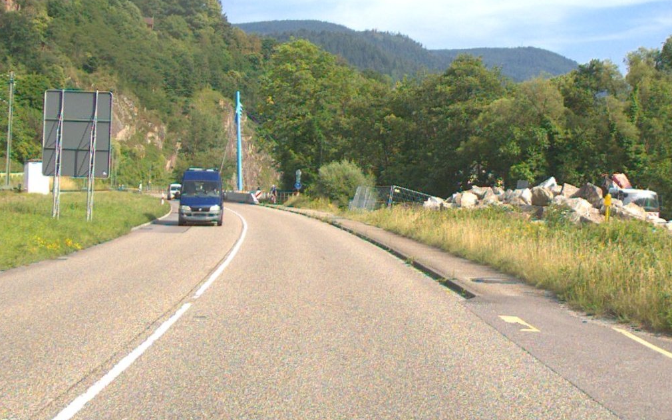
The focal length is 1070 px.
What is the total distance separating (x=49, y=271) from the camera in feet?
70.0

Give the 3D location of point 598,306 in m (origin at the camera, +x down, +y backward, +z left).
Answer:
(1.26, -14.61, -3.58)

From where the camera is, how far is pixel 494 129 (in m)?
74.8

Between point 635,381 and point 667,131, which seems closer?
point 635,381

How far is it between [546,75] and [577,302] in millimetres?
59331

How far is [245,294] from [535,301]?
4532mm

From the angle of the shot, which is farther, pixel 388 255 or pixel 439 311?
pixel 388 255

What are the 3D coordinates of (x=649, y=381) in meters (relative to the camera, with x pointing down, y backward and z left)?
(1.45, -9.49, -2.78)

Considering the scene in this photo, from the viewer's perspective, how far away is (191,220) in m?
49.1

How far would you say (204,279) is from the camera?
1975cm

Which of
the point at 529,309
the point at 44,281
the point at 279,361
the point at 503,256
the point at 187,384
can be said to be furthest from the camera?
the point at 503,256

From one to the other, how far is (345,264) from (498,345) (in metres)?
12.8

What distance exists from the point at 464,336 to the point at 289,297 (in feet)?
15.4

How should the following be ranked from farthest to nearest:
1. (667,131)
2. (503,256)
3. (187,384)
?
(667,131)
(503,256)
(187,384)

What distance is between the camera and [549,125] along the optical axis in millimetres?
73335

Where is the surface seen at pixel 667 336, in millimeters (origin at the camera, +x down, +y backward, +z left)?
(1453, -12942, -4006)

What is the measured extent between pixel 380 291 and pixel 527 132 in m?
58.1

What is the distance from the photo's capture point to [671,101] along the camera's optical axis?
59557 millimetres

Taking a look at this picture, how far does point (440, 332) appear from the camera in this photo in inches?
488

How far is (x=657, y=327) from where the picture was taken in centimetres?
1324

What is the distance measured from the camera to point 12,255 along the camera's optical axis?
75.8ft

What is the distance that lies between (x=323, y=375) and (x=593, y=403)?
2.41m

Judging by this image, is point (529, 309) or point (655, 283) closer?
point (655, 283)
